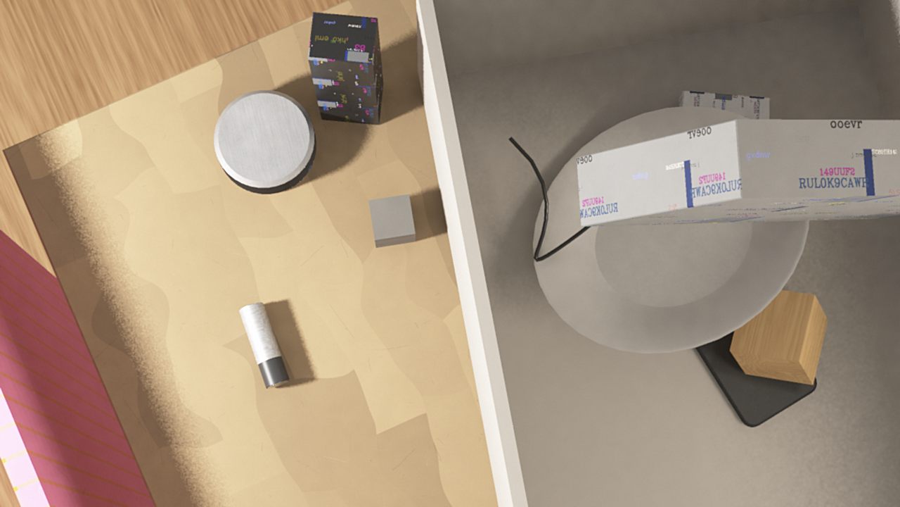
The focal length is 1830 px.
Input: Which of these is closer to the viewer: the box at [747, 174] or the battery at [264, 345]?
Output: The box.
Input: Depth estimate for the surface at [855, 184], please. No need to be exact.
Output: 1.2 meters.
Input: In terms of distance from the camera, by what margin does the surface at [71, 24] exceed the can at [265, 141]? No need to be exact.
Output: 0.8 meters.
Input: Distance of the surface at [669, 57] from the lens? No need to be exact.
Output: 1.6 meters.
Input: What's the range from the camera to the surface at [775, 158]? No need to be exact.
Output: 1.2 meters.
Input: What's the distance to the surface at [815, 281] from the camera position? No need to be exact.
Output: 1.6 meters.
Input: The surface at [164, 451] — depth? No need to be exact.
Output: 1.5 meters.
